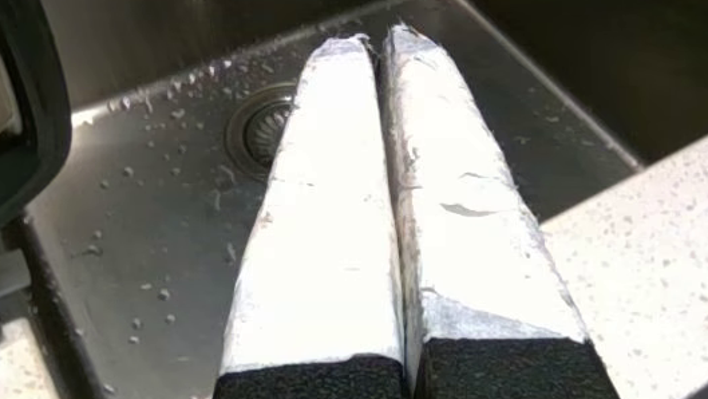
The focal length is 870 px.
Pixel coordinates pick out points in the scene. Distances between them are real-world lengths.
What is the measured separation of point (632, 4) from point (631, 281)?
13.69 inches

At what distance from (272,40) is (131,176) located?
7.55 inches

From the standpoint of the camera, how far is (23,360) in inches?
14.73

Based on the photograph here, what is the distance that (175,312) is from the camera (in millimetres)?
654

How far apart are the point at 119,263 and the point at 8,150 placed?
0.370 m

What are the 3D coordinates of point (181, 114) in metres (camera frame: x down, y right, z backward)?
(-0.075, -0.152, -0.752)

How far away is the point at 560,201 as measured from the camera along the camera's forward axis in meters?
0.733

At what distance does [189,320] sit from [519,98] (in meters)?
0.359

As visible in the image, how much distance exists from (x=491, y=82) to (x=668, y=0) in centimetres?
19.0

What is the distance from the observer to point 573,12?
2.457ft

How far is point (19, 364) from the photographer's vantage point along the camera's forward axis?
14.66 inches

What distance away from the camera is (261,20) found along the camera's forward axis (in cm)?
78.2

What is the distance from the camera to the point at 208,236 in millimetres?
689

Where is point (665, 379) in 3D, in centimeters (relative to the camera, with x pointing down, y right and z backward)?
(7.5, 13.2, -38.8)

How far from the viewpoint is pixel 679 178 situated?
456 millimetres

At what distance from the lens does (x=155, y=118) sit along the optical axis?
74.6 cm

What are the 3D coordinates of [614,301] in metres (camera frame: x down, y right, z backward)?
(0.045, 0.117, -0.410)
